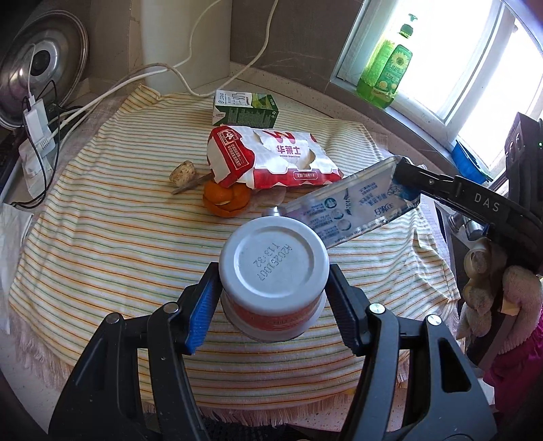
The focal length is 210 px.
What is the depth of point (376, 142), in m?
0.435
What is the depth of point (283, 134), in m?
0.248
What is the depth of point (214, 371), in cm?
12.6
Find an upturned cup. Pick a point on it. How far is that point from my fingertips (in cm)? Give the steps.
Where the fingertips would meet: pixel (271, 269), depth ~ 13.1 cm
Upturned cup: pixel (274, 268), depth ~ 9.8 cm
Ahead = object depth - fingertip depth = 9.8 - 13.1 = -3.3 cm
Right of the fingertips ~ 0.1 cm
Down from the fingertips ~ -0.9 cm
Straight-line distance = sqrt(ahead**2 + right**2 + down**2) = sqrt((-3.3)**2 + 0.1**2 + (-0.9)**2) = 3.4 cm
